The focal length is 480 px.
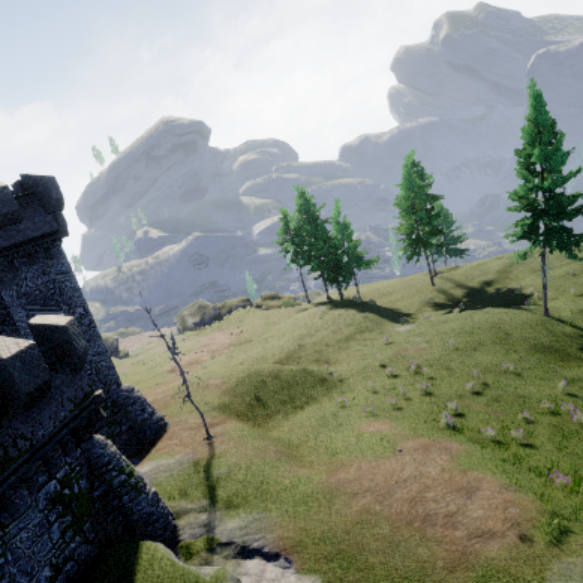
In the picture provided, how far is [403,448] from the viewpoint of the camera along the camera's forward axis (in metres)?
21.5

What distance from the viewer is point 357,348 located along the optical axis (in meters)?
37.9

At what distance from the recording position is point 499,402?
26.4 metres

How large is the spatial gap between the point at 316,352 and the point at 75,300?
779 inches

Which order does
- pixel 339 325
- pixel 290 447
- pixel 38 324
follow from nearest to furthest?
pixel 38 324
pixel 290 447
pixel 339 325

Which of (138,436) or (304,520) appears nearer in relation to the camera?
(304,520)

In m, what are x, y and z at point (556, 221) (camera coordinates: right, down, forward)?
(16.27, -4.04, 33.16)

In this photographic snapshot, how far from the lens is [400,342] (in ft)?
121

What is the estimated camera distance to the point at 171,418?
28.9 m

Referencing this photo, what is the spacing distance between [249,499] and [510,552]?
9.84 m

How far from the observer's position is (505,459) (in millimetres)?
20173

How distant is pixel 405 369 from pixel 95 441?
21.1 meters

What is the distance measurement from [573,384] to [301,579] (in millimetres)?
19854

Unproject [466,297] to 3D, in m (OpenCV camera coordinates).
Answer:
(16.58, 1.01, 49.16)

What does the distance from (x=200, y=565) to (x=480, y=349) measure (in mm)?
23627

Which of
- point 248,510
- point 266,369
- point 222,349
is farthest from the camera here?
point 222,349

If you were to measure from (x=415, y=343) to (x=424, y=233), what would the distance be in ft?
62.6

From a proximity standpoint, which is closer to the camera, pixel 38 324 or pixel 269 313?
pixel 38 324

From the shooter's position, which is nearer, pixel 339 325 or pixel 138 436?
pixel 138 436

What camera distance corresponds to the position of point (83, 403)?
54.6ft

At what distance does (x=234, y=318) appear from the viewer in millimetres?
65108

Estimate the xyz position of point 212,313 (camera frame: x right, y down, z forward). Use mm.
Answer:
(-12700, 3865, 74189)

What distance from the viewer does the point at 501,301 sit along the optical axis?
4516 cm
